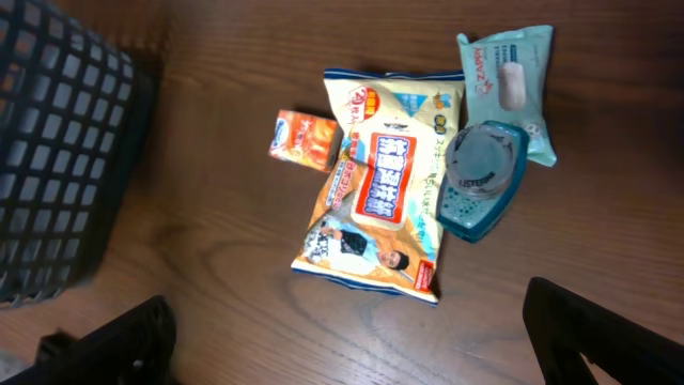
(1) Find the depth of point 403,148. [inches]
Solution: 12.4in.
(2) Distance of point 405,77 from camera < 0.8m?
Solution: Yes.
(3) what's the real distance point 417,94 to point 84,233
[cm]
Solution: 45.1cm.
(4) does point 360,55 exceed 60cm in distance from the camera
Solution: No.
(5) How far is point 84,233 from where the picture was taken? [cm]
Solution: 45.1cm.
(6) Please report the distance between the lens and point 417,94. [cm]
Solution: 32.0cm.
